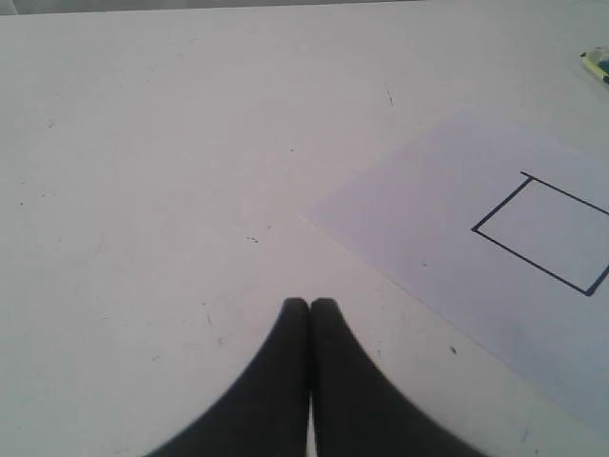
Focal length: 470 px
forward reach from the jaw tips to the square located at (x=547, y=233)	19.2 cm
lateral correction for the square located at (x=547, y=233)	16.4 cm to the right
